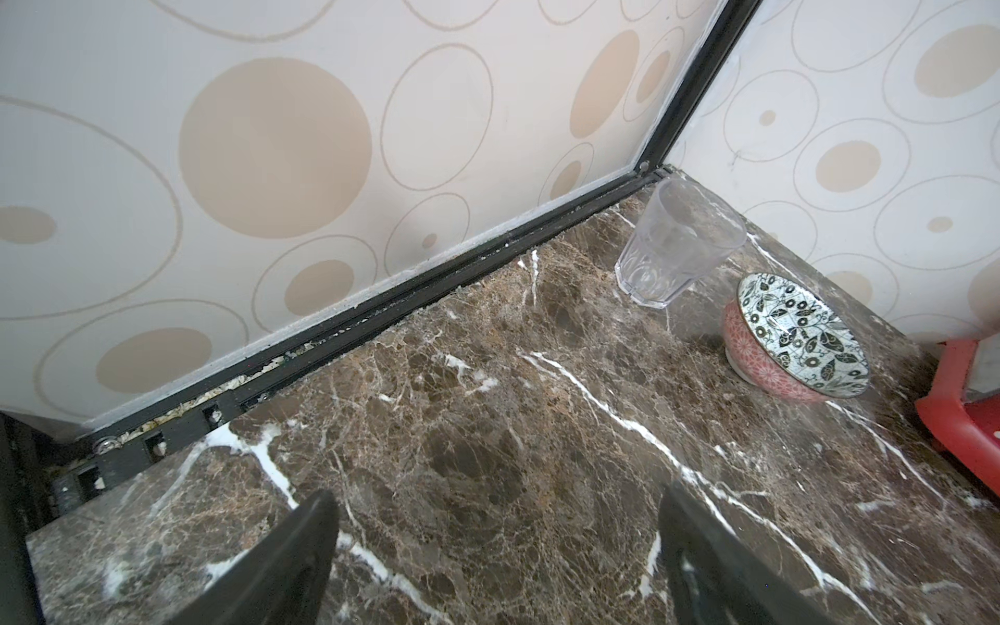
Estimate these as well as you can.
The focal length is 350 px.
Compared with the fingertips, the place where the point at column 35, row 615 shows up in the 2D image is lower.
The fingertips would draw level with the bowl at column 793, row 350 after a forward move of 22.2cm.
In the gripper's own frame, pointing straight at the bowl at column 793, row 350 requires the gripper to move down.
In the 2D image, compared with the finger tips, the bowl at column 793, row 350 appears higher.
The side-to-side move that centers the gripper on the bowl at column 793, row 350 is 28.8cm right.
